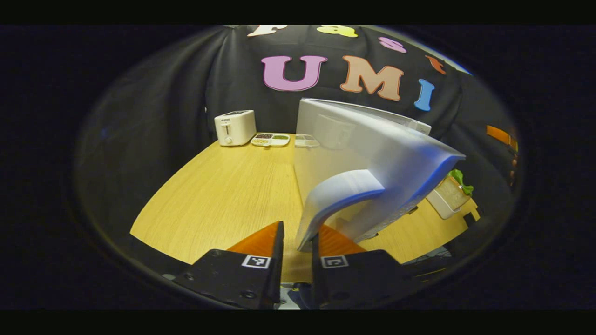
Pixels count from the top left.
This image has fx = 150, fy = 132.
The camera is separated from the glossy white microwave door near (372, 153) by 9.2 cm.
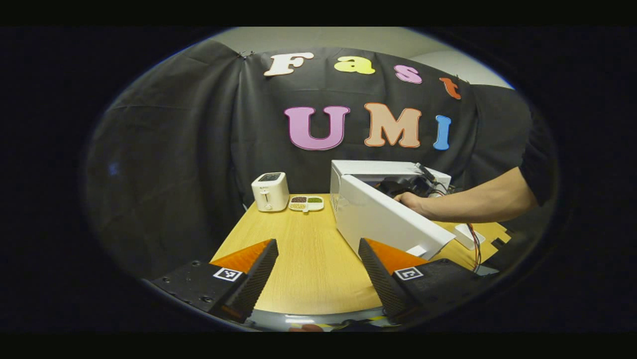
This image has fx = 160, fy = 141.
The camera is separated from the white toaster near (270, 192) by 62.2 cm.
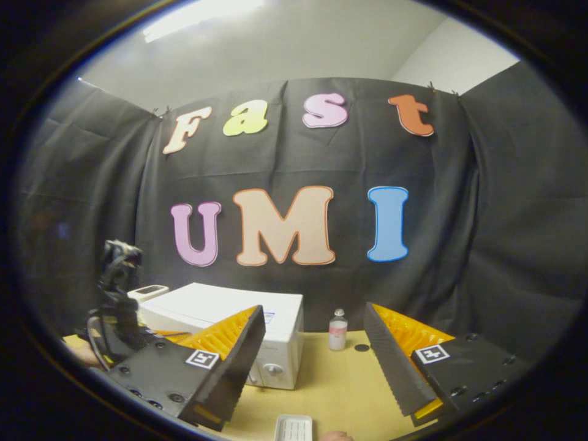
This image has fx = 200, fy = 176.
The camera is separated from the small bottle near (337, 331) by 50.9 cm.
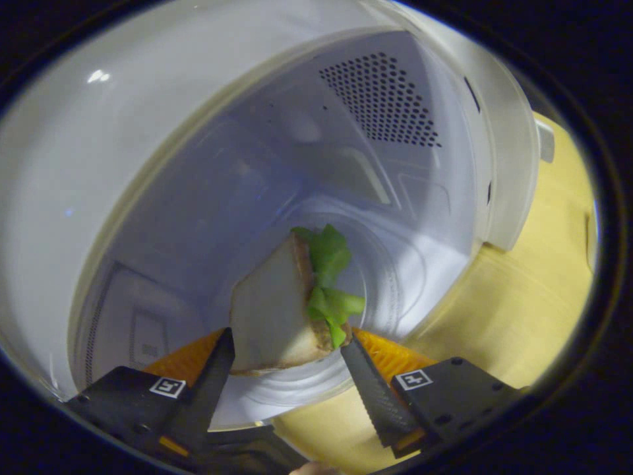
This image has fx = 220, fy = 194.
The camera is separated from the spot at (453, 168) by 8.1 cm.
